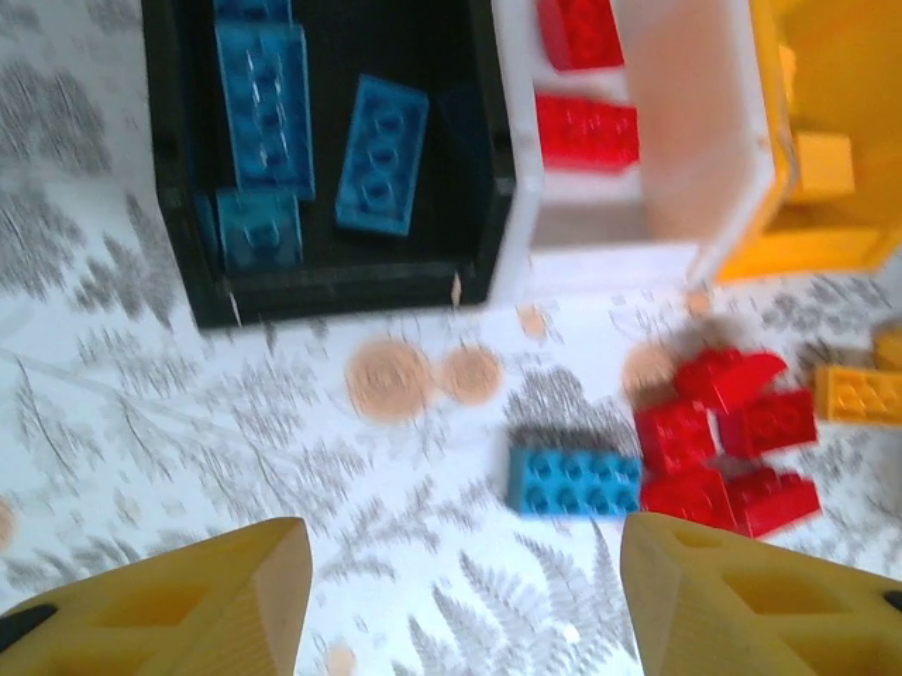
Which half of the picture would contain the blue lego seen at (261, 57), right or left, after a flip that keeps the left and right edges where they are?
Answer:
Left
Would taping a card over the right half of the image leave the blue lego seen at (261, 57) mostly uncovered?
Answer:
Yes
In a NumPy image array indexed as img[row, col] with row 0 at the top, is the row index of the blue lego seen at (261, 57) smaller than that of the blue brick seen at (377, 186)?
Answer:
Yes
